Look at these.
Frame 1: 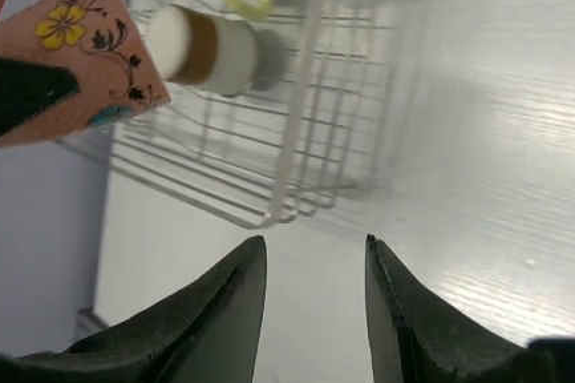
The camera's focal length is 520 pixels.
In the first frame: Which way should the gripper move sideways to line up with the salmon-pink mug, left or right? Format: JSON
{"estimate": "left"}
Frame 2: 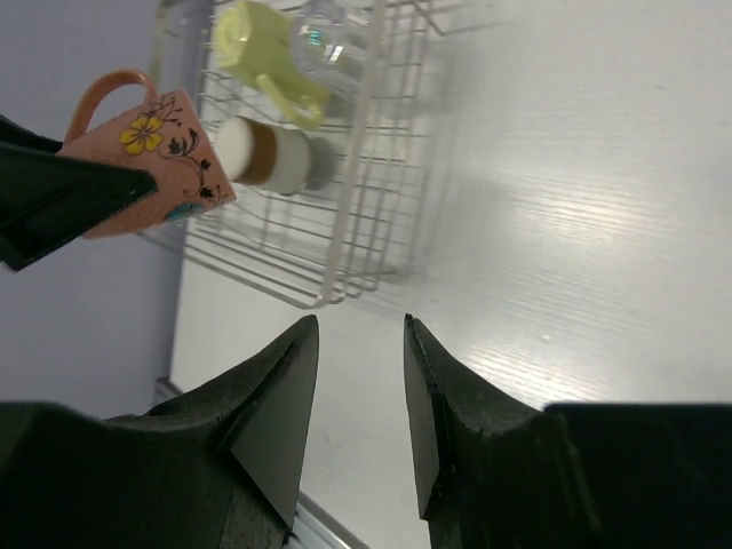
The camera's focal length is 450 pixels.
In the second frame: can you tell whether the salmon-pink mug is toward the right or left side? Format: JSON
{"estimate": "left"}
